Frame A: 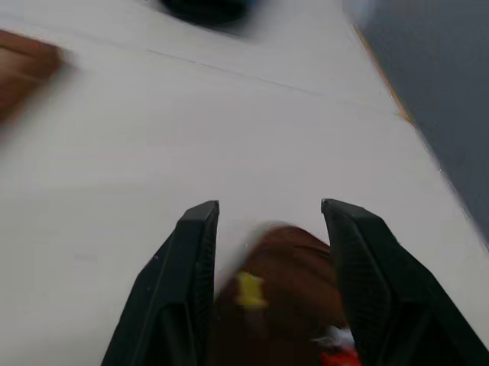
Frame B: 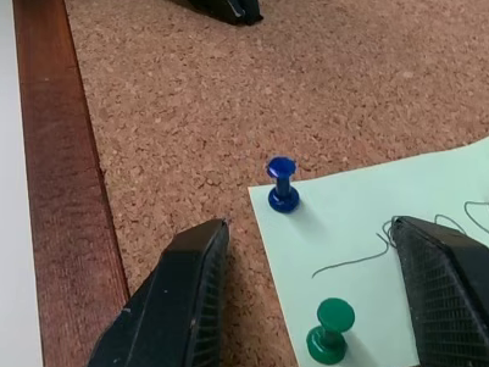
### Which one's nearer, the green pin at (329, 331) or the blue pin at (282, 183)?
green pin

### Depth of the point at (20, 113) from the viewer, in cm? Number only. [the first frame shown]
17.5

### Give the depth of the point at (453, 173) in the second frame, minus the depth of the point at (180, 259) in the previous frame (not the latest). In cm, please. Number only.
5.4

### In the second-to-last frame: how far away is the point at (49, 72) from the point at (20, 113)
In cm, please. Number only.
4.1

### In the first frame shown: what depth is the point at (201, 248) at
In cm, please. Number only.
6.9

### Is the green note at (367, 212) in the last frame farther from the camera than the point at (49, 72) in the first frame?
No

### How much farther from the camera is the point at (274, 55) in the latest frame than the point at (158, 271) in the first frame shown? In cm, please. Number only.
9.3

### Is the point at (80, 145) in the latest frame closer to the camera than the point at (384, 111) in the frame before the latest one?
Yes

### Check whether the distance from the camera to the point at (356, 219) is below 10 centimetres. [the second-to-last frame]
Yes

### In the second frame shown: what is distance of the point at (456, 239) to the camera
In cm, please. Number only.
9.0

